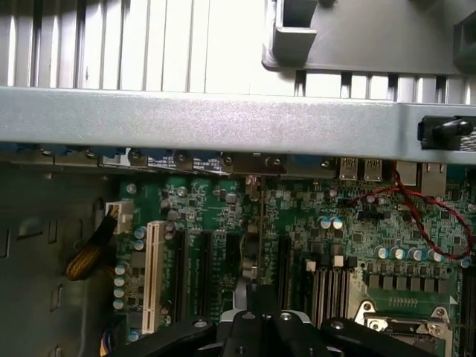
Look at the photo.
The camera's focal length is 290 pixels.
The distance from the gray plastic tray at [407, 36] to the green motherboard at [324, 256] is 19.6 centimeters.
